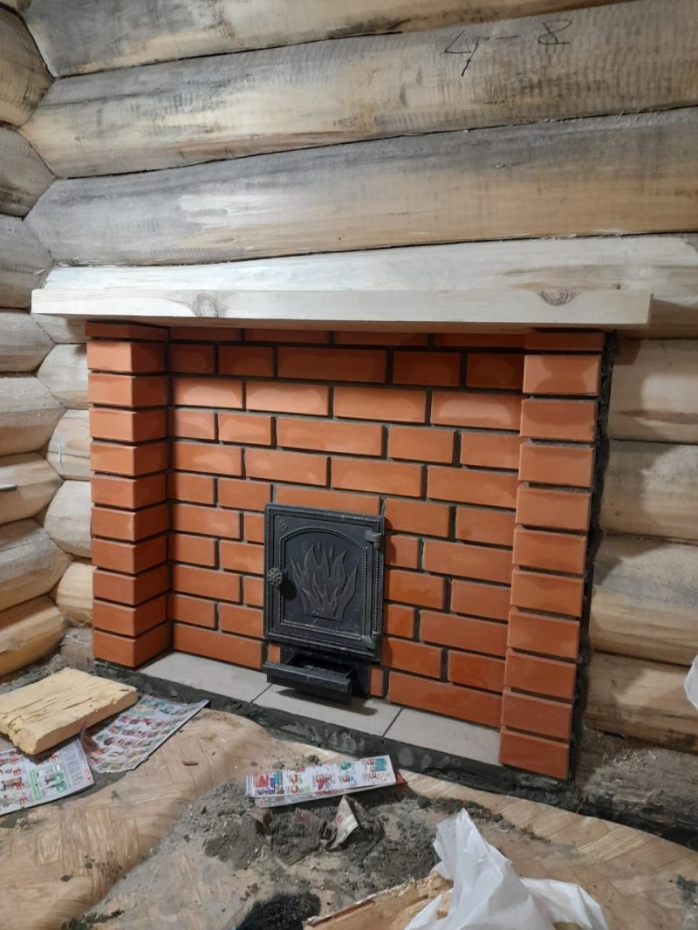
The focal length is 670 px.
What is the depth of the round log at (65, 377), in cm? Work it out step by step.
Edge pixels: (67, 344), (67, 408)
Physical size ≈ 23.4 cm
Apparent size = 408 − 344 = 64 px
Distance from the camera = focal length × physical size / apparent size = 670 × 23.4 / 64 = 245.0 cm
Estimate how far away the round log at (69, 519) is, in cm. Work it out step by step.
Edge pixels: (73, 480), (73, 556)
Physical size ≈ 28.0 cm
Apparent size = 556 − 480 = 76 px
Distance from the camera = focal length × physical size / apparent size = 670 × 28.0 / 76 = 246.8 cm
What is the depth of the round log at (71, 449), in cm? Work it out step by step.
Edge pixels: (68, 410), (68, 479)
Physical size ≈ 25.6 cm
Apparent size = 479 − 410 = 69 px
Distance from the camera = focal length × physical size / apparent size = 670 × 25.6 / 69 = 248.6 cm
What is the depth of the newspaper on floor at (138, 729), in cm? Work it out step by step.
Edge pixels: (103, 774), (203, 699)
Physical size ≈ 39.0 cm
Apparent size = √((203 − 103)² + (774 − 699)²) = 125 px
Distance from the camera = focal length × physical size / apparent size = 670 × 39.0 / 125 = 209.0 cm
